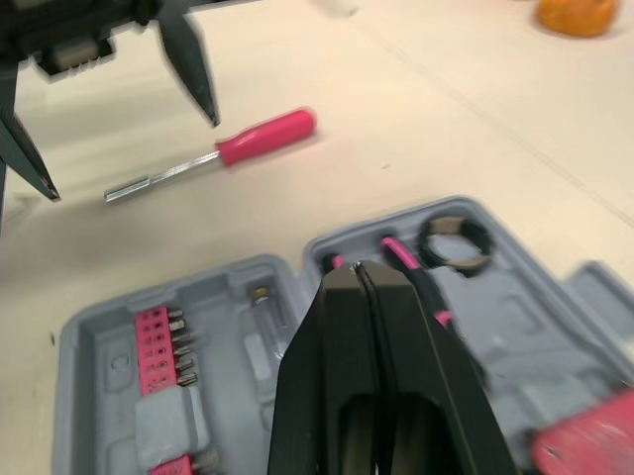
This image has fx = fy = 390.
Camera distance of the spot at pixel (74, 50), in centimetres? It's about 18.8 centimetres away.
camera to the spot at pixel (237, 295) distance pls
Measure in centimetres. Roughly 22.0 centimetres from the viewpoint.
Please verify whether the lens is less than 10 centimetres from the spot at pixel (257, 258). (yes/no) no
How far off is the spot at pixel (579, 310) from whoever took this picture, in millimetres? Maybe 202 millimetres.
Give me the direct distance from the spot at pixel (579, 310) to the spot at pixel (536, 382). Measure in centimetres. I get 4.9 centimetres.
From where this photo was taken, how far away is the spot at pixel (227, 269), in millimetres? It's about 221 millimetres away.
